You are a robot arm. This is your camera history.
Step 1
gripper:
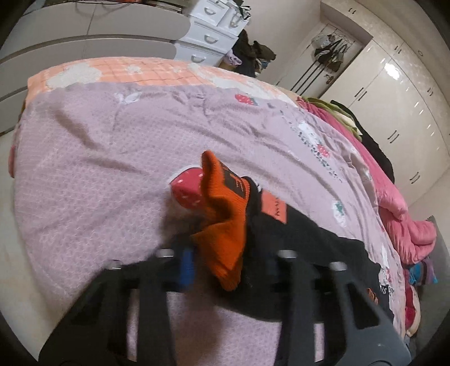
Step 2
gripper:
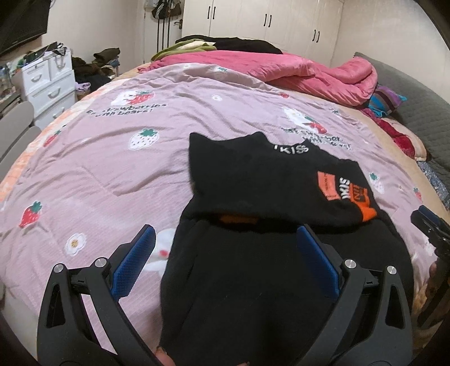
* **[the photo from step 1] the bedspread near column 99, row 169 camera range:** 10.4 cm
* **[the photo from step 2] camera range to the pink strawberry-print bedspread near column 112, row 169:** 24.9 cm
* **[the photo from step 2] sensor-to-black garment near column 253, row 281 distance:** 15.3 cm
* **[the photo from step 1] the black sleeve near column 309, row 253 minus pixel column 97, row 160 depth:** 6.5 cm
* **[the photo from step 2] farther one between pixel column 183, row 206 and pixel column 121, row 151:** pixel column 121, row 151
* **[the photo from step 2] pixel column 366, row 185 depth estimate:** 28.7 cm
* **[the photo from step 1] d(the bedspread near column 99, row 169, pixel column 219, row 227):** 9.7 cm
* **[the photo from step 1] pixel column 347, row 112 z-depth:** 101.4 cm
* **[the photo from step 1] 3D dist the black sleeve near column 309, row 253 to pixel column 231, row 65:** 149.6 cm
